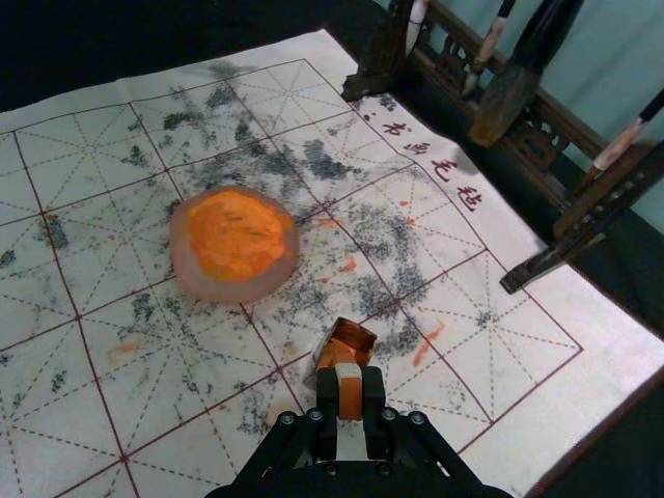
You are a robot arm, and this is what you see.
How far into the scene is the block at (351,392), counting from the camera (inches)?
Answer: 5.2
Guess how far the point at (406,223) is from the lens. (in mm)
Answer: 334
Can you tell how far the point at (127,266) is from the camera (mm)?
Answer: 295
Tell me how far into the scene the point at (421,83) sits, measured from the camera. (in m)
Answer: 0.452
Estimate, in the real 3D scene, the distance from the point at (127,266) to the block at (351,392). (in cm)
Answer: 22.6
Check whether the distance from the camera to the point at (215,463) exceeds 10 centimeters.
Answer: yep
